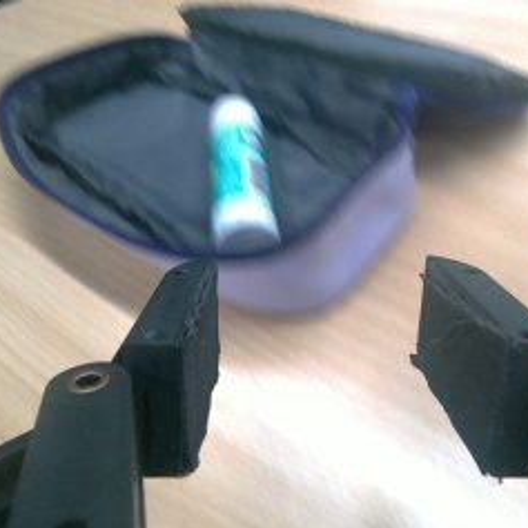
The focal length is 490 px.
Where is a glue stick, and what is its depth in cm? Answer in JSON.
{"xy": [246, 232], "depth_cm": 18.5}
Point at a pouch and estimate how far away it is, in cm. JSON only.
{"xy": [101, 116], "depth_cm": 28.8}
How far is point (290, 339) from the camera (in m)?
0.184
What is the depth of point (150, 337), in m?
0.072
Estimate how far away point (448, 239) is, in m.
0.209
